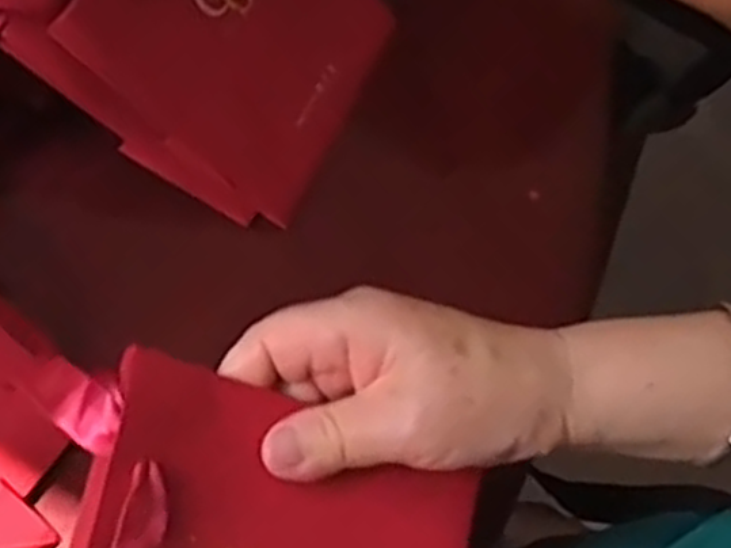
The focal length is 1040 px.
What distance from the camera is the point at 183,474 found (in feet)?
1.09

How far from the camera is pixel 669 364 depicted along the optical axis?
0.36 m

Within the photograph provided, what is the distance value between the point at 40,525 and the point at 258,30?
255 mm

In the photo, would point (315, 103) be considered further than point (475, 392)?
Yes

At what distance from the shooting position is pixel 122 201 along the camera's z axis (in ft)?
1.60

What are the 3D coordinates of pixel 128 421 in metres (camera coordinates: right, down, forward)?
(-0.077, 0.048, 0.326)

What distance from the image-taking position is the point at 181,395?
0.34 meters

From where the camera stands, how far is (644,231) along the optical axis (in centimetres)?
154.7

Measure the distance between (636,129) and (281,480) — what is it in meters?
0.65

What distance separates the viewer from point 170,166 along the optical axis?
1.594 feet

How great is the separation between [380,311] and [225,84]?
0.614 ft

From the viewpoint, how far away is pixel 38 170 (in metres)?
0.48

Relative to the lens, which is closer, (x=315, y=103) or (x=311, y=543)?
(x=311, y=543)

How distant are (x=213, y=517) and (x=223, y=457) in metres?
0.02

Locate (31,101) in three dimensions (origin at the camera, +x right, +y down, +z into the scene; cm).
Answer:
(-16.1, -8.2, 49.2)

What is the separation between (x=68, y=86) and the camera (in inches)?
18.21

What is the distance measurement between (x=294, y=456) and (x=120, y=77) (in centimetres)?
20.8

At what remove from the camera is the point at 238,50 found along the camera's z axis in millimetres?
503

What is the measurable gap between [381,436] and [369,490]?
3.0 cm

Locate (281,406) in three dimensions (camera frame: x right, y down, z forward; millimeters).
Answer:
(-30, 47, 358)
